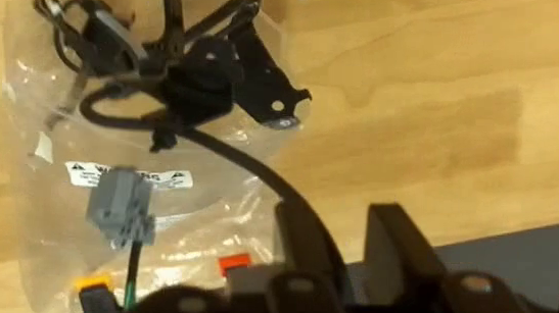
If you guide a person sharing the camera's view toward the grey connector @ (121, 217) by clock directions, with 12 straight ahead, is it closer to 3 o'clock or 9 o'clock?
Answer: 9 o'clock
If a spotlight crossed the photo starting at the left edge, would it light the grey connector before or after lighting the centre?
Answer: before
